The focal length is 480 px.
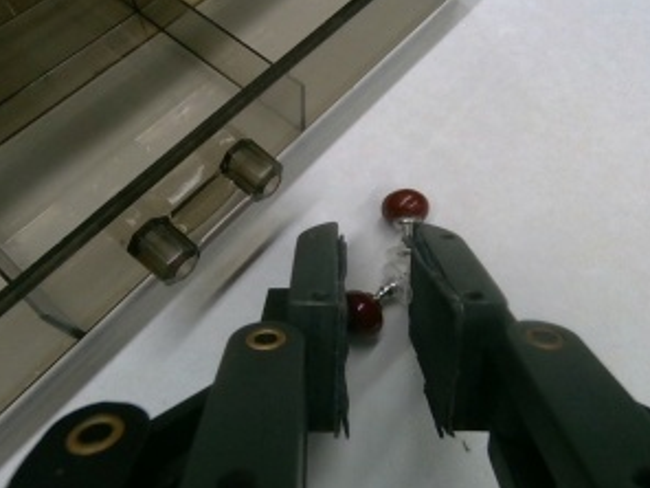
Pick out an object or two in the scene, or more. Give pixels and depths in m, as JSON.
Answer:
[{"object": "smoky drawer", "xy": [95, 183], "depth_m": 0.118}]

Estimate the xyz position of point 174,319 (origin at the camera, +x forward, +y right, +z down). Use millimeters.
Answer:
(107, -34, 17)

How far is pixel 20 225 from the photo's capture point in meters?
0.11

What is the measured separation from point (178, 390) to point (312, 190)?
0.188 feet

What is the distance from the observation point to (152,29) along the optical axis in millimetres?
138

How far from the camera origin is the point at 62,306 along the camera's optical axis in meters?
0.09

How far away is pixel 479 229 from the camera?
12.1 cm

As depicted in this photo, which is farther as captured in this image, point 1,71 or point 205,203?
point 1,71

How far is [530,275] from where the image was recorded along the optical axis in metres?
0.12

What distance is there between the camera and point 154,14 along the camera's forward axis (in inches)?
5.21

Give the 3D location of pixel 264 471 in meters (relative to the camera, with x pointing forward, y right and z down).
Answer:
(0.047, -0.006, 0.022)

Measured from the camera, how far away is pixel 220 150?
0.10 meters

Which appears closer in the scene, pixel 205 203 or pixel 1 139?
pixel 205 203

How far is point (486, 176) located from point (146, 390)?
9.9cm

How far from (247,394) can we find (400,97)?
0.343 feet

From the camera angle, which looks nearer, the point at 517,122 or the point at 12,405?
the point at 12,405

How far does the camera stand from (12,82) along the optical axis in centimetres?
12.5

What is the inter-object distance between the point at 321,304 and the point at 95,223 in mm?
41
